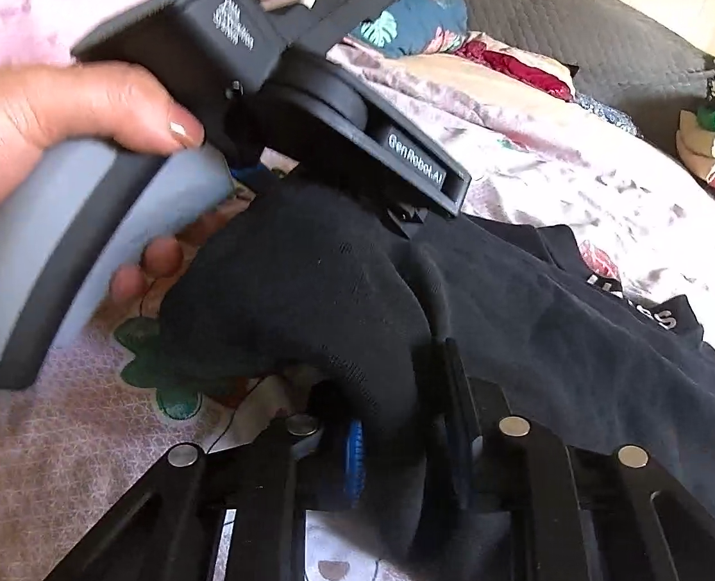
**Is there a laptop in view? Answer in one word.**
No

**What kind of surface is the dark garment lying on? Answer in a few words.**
A patterned bedsheet

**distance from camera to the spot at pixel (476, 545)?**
96 millimetres.

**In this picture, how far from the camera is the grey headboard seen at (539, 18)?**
1354 millimetres.

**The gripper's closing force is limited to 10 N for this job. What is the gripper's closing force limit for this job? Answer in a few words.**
10 N

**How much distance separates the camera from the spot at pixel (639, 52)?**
1214 millimetres.

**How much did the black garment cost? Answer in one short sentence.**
I can't tell its price from the photo.

